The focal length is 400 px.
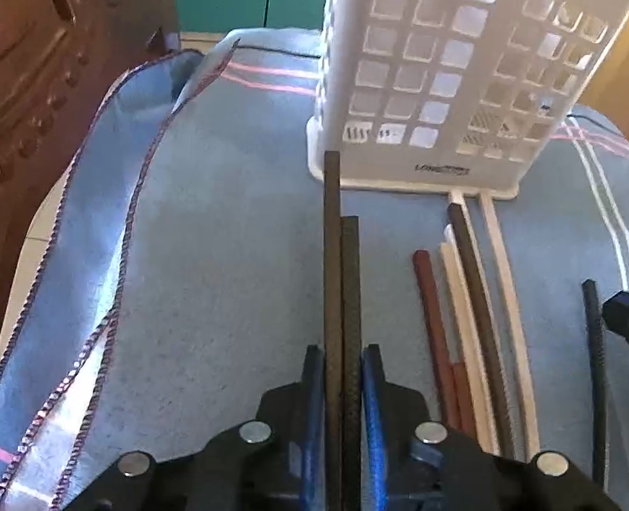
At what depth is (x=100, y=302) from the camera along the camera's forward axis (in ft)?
0.52

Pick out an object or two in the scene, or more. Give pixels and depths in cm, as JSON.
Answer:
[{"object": "white perforated utensil holder", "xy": [448, 59], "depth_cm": 14.9}]

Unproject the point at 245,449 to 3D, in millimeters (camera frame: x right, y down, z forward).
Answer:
(-15, 40, 74)

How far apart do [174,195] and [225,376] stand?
0.10 metres

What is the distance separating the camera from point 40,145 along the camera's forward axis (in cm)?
10.2

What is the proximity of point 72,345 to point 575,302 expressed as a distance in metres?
0.27

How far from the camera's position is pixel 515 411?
0.16 m

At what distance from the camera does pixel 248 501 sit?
0.216ft

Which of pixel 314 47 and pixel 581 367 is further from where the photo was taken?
pixel 314 47

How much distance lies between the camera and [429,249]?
0.21 m

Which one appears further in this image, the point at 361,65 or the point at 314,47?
the point at 314,47

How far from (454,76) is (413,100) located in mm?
23

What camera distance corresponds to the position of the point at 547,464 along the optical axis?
0.203 feet

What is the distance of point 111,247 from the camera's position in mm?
180

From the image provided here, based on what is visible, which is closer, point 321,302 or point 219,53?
point 321,302

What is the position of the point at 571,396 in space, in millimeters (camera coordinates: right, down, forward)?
(132, 73, 164)

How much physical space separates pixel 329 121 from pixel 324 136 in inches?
0.44

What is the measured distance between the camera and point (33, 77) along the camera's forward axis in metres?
0.10
